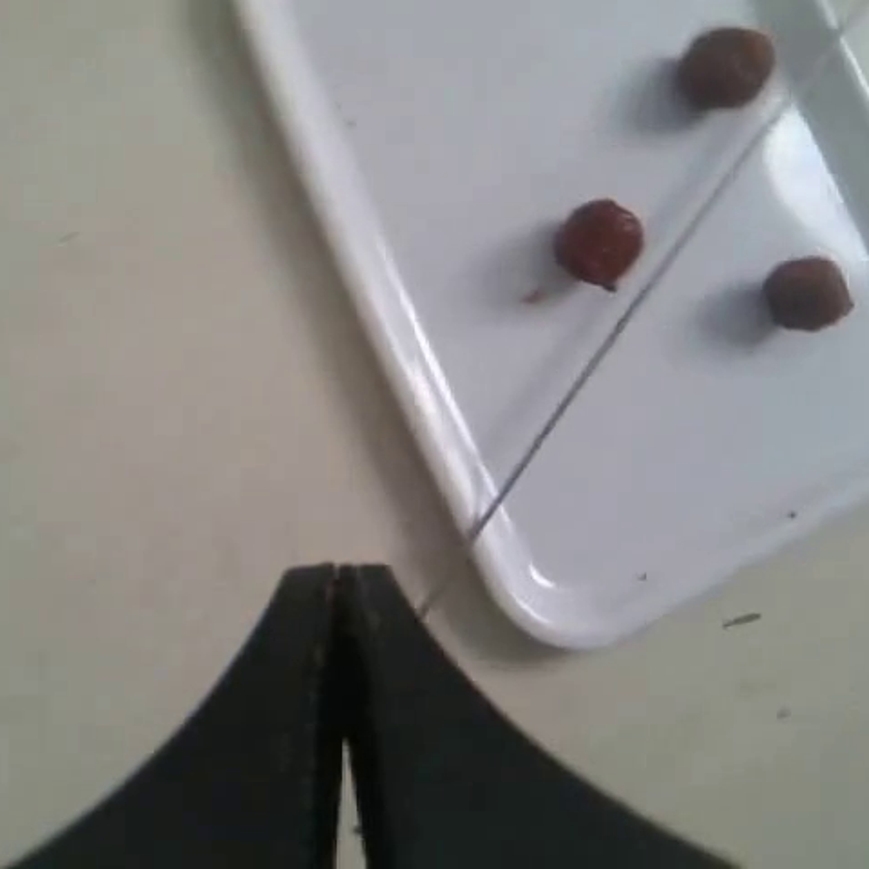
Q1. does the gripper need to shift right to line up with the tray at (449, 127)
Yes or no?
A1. Yes.

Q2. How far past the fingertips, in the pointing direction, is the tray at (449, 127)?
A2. 21.5 centimetres.

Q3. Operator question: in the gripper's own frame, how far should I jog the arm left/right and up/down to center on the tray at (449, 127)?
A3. Right 4.1 centimetres; up 5.0 centimetres.

